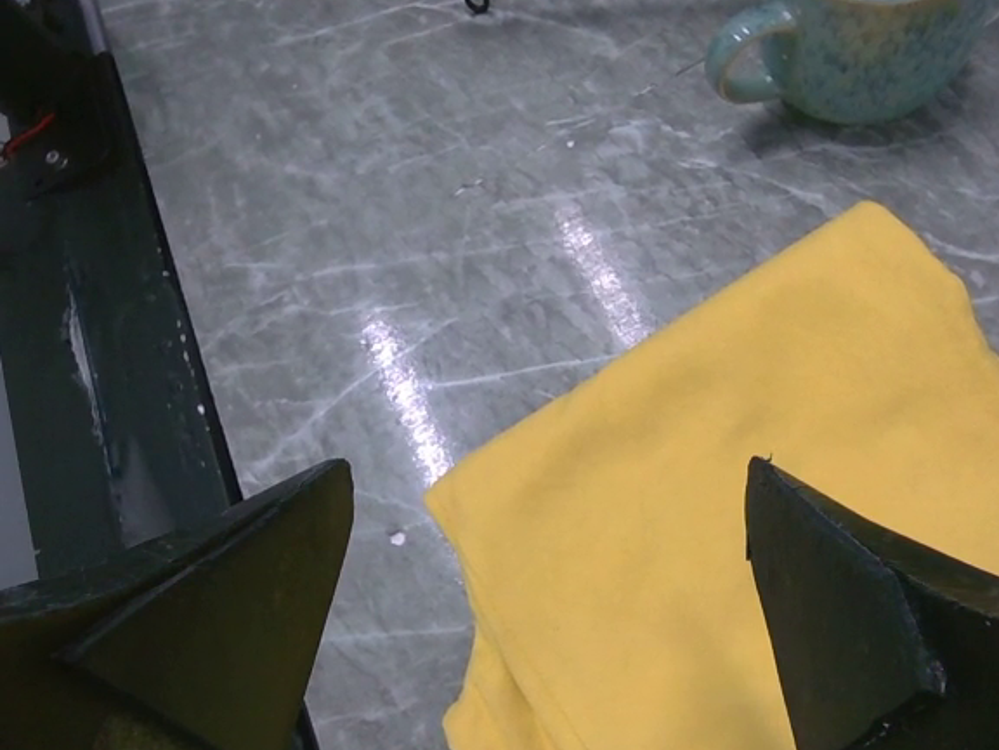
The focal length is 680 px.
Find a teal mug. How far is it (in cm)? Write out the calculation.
Pixel: (857, 51)
Opposite edges: (708, 52), (968, 52)
Size in the image = 968 - 708 = 260 px
Physical size ≈ 12.5 cm
Distance from the camera = focal length * physical size / size in the image = 680 * 12.5 / 260 = 32.7 cm
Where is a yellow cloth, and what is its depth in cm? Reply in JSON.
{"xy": [621, 688], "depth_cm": 27.7}
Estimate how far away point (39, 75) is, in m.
0.470
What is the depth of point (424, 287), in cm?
39.0
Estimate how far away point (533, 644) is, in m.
0.289
